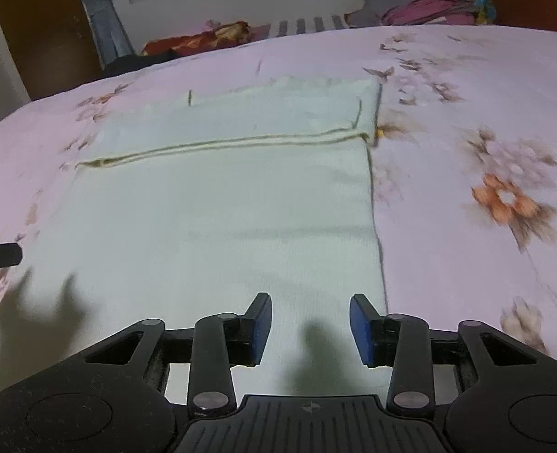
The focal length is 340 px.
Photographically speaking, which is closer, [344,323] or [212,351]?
[212,351]

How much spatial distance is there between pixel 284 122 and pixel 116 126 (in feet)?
0.959

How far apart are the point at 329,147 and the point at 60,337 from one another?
310mm

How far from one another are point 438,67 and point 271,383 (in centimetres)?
48.8

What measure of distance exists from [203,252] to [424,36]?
57.6 centimetres

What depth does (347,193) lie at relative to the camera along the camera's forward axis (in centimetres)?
28.5

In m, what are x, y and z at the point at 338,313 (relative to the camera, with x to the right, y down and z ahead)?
(0.038, 0.056, 0.211)

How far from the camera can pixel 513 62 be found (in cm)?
42.6

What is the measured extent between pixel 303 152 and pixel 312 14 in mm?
1888

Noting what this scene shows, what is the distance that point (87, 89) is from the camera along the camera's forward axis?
693 millimetres

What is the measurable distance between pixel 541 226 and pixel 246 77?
0.464m

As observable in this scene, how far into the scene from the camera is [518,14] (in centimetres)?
96.2

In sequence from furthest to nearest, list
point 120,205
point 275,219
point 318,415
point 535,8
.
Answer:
point 535,8 > point 120,205 > point 275,219 > point 318,415

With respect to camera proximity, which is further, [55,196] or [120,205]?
[55,196]

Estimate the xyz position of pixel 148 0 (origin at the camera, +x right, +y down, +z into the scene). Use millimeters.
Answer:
(-862, -1419, 1715)

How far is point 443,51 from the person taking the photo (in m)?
0.479

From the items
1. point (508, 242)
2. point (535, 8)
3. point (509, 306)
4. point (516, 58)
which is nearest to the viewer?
point (509, 306)

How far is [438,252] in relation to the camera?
0.227m

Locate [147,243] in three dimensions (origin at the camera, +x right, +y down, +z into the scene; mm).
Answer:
(-118, 15, 290)

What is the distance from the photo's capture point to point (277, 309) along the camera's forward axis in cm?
22.3

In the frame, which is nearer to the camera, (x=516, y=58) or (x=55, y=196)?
(x=55, y=196)

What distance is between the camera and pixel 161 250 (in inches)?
11.02

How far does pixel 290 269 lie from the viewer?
24.3 centimetres
